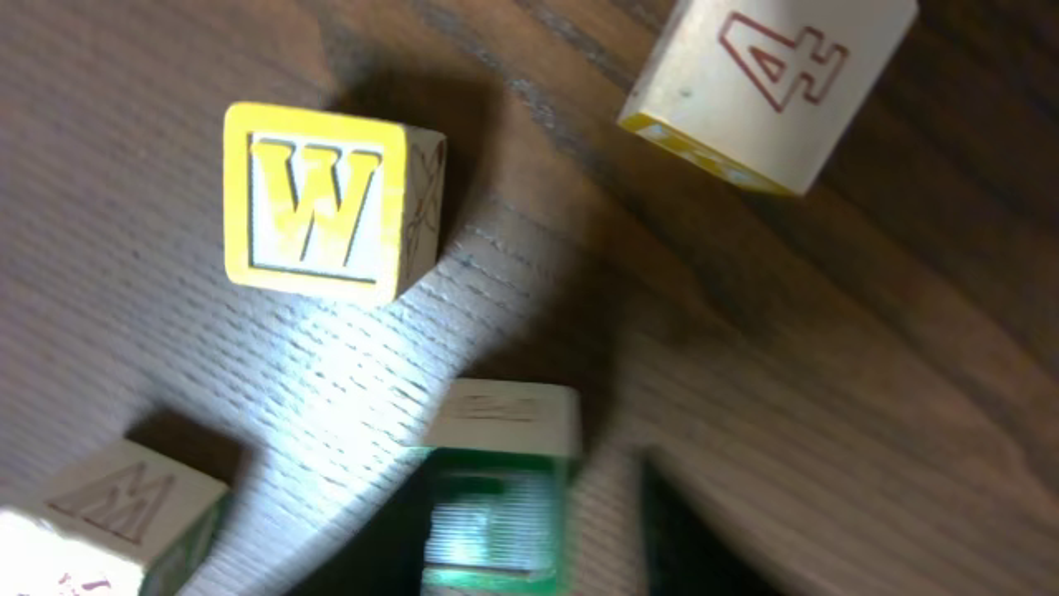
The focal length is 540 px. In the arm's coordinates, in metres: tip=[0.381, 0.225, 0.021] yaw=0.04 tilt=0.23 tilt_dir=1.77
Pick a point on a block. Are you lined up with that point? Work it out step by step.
Block: at (333, 174)
Where the gripper would land: (523, 492)
Gap right in the picture ≈ -0.031 m
Gap up in the picture ≈ 0.055 m
Picture right, in the arm's axes = (cos(yaw), sin(yaw)) = (cos(0.04), sin(0.04)) = (0.999, 0.040)
Picture up, in the arm's axes = (-sin(yaw), cos(yaw)) = (-0.040, 0.999)
Move = gap right × picture right + gap up × picture up = -0.031 × (0.999, 0.040) + 0.055 × (-0.040, 0.999) = (-0.033, 0.054) m
Target = tip + move = (0.381, 0.225) + (-0.033, 0.054) = (0.348, 0.279) m
Distance to move = √((-0.033)² + 0.054²) = 0.063 m
Lined up (within 0.02 m)? 0.063 ≥ 0.02, so no
